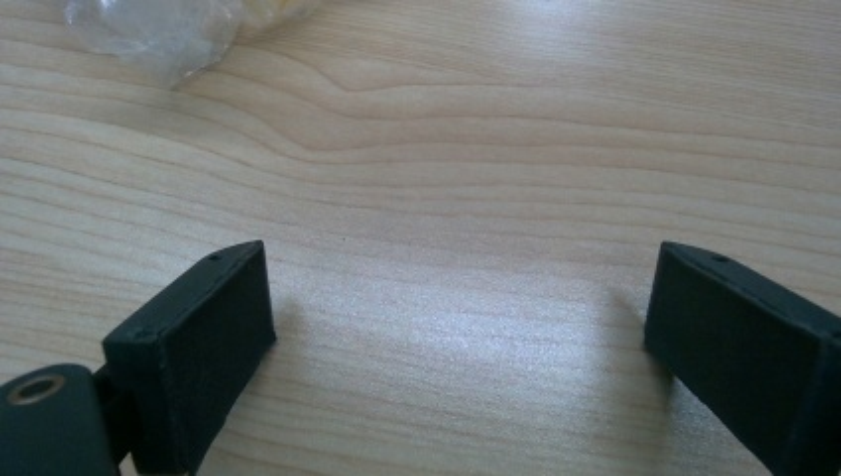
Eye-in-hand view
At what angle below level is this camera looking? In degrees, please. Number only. 63
